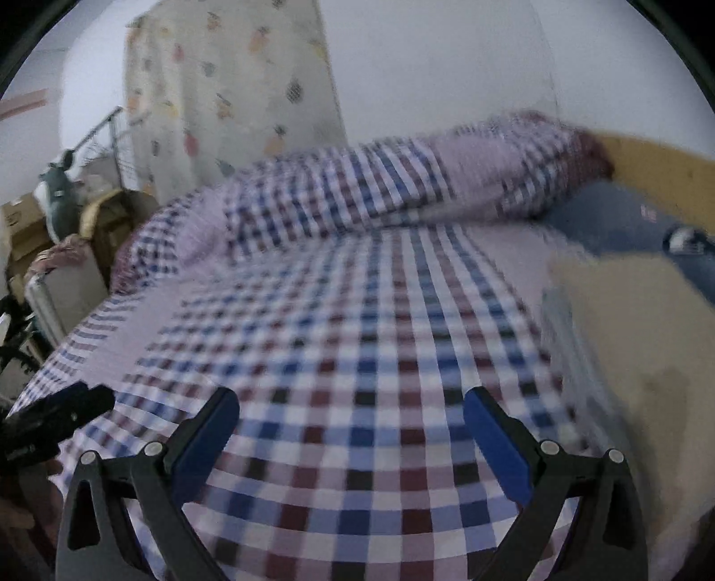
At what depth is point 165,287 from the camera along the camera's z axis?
0.688 m

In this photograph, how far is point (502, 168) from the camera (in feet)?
1.995

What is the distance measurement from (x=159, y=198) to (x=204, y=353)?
1.291 metres

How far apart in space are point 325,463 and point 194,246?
0.757 metres

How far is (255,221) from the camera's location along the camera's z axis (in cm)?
71.8

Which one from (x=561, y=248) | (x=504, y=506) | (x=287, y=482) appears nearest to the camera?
(x=504, y=506)

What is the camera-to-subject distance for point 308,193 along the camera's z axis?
0.691m

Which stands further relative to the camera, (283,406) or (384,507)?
(283,406)

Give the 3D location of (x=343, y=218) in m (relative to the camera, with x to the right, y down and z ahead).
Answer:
(-0.025, -0.242, 0.704)

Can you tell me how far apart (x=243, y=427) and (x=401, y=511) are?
19.2cm

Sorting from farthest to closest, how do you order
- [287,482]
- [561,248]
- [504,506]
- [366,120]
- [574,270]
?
[366,120]
[561,248]
[574,270]
[287,482]
[504,506]

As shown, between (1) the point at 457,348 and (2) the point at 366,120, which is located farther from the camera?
(2) the point at 366,120

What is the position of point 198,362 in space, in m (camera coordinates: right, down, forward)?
(-0.250, 0.085, 0.393)

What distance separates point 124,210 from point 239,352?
4.547 ft

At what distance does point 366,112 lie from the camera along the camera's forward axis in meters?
0.943

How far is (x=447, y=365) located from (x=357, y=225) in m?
0.496

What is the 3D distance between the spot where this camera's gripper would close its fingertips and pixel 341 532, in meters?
0.152

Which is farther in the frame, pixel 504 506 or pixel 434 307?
pixel 434 307

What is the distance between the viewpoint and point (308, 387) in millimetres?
318

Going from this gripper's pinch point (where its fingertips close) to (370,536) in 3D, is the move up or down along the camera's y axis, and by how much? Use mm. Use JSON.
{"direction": "down", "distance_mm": 145}

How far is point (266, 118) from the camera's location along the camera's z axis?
0.959 metres

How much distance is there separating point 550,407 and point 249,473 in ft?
1.108

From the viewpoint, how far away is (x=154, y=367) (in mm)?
391

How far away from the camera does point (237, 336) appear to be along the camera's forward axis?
0.434 m

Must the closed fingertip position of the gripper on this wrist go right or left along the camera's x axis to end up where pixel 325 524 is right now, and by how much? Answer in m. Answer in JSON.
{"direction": "left", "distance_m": 0.024}

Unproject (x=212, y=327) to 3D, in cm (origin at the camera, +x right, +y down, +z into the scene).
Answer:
(-26.1, 3.3, 46.9)

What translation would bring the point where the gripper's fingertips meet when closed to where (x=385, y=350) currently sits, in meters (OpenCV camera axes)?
(0.042, 0.016, 0.224)
